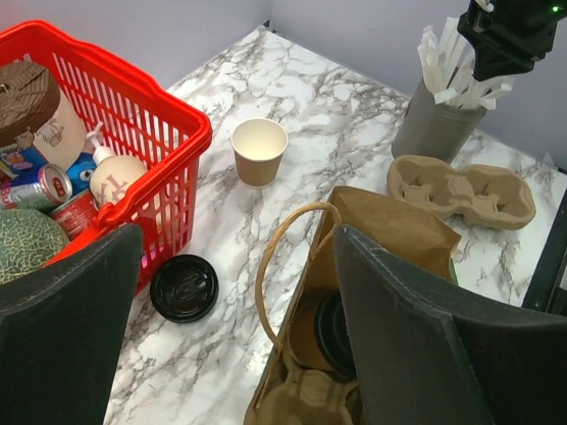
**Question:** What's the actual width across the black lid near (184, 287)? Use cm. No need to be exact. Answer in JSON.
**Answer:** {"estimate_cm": 9}

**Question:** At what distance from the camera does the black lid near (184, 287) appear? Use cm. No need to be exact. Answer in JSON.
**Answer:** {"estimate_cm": 54}

